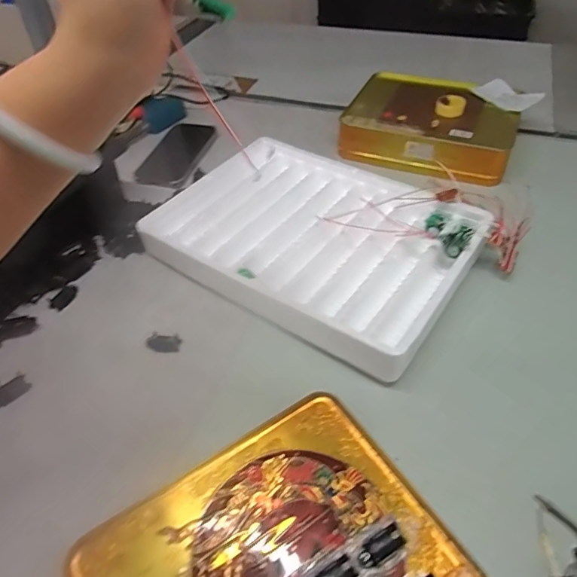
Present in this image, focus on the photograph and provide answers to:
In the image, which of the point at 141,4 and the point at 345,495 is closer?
the point at 141,4

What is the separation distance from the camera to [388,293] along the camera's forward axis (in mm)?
453

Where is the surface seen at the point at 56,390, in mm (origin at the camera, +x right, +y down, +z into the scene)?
(-223, 98, 430)

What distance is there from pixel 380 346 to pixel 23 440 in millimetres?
327

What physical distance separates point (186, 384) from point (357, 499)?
18.6 cm

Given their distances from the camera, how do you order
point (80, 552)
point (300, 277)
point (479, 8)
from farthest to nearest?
point (479, 8) > point (300, 277) > point (80, 552)

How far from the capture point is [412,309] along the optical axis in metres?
0.433

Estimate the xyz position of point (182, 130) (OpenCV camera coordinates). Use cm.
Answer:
(-17.7, -26.4, 74.6)

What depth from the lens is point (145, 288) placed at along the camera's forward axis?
0.514 m

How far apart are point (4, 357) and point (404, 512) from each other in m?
0.410

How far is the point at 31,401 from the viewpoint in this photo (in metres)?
0.423

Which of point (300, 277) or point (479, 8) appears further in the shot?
point (479, 8)

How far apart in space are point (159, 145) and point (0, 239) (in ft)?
1.625

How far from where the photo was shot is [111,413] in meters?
0.405

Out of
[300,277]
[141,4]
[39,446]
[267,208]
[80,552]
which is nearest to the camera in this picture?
[141,4]

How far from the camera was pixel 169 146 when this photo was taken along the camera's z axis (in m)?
0.720

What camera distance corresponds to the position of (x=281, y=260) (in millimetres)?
491

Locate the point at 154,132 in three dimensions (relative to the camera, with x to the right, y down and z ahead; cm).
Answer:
(-23.1, -26.7, 76.6)

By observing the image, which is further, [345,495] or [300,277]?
[300,277]

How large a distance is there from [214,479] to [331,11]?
2.164 m

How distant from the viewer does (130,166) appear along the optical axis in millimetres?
678

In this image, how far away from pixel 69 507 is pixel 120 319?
197mm

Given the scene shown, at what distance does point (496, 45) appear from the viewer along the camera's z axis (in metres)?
0.908
